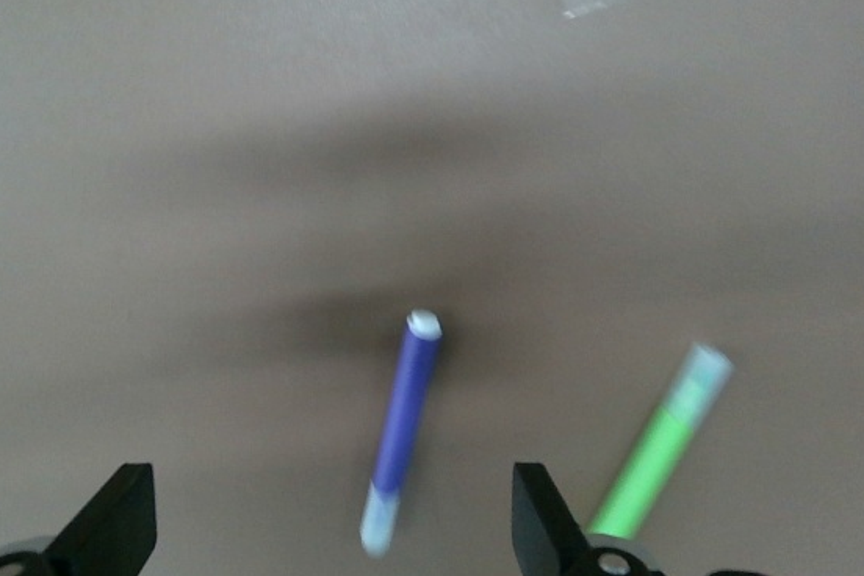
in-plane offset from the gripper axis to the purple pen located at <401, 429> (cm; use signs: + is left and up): -2.4, -3.8
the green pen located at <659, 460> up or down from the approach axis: down
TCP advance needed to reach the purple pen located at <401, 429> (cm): 12.9
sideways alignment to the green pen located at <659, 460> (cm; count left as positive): -14.8
